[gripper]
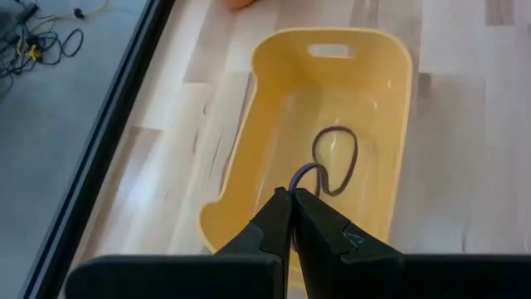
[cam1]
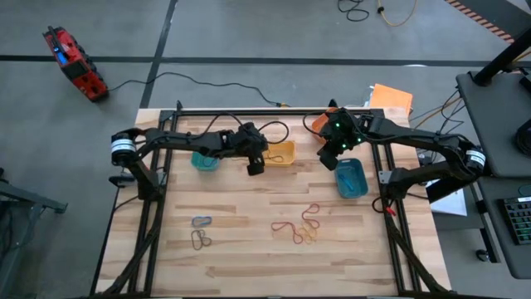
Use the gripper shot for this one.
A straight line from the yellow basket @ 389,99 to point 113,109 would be 25.8 cm long.
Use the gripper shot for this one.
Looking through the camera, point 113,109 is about 27.3 cm away.
